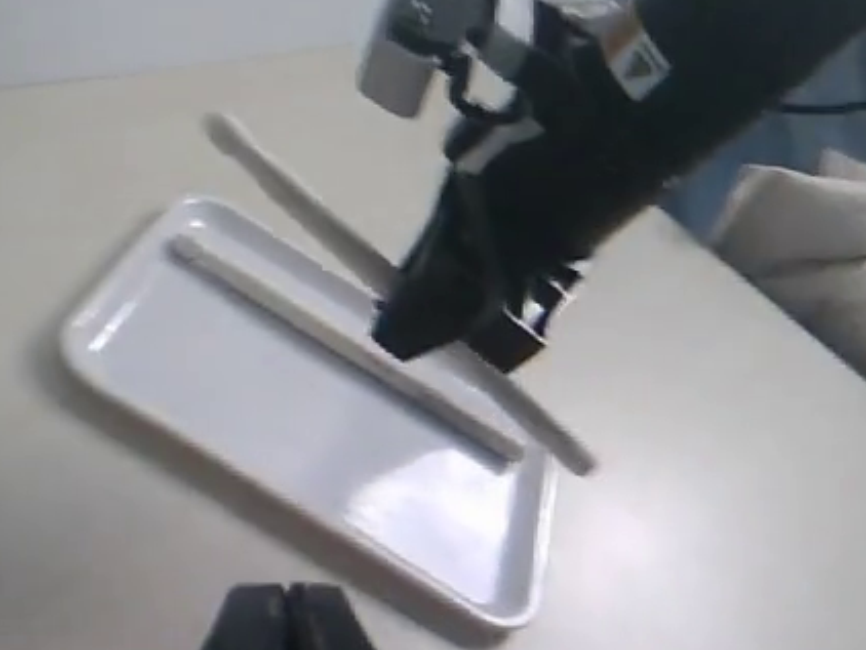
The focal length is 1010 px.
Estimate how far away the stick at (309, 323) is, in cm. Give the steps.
Actual span ≈ 23.6 cm
Edge pixels: (173, 238), (522, 456)
Span in the image = √((522 − 173)² + (456 − 238)²) = 411 px
Distance from the camera = focal length × actual span / span in the image = 1010 × 23.6 / 411 = 58.0 cm
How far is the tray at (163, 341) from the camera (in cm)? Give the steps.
Actual span ≈ 26.9 cm
Edge pixels: (114, 269), (547, 536)
Span in the image = √((547 − 114)² + (536 − 269)²) = 509 px
Distance from the camera = focal length × actual span / span in the image = 1010 × 26.9 / 509 = 53.4 cm
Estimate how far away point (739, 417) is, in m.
0.74
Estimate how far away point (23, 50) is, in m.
0.60
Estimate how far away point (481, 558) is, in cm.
51.6
